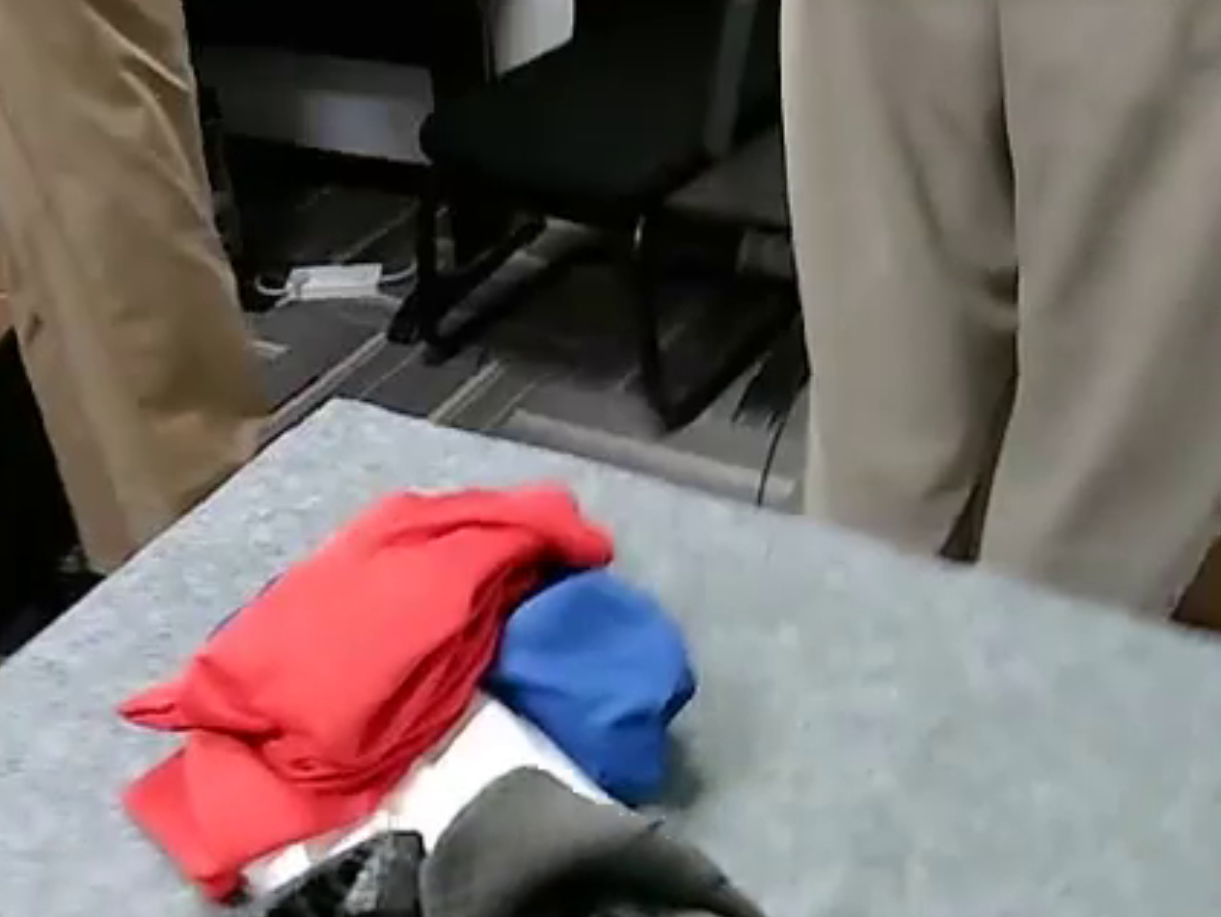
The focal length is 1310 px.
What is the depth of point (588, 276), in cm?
226.0
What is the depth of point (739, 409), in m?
1.92
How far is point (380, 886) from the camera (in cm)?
12.1
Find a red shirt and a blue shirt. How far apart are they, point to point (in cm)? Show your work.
Red shirt: pixel (354, 669), depth ≈ 52.9 cm
Blue shirt: pixel (591, 678), depth ≈ 51.1 cm
Gap across the image ≈ 9.5 cm
Depth gap = 52.9 - 51.1 = 1.8 cm
Total distance = sqrt(gap across the image^2 + depth gap^2) = sqrt(9.5^2 + 1.8^2) = 9.7 cm
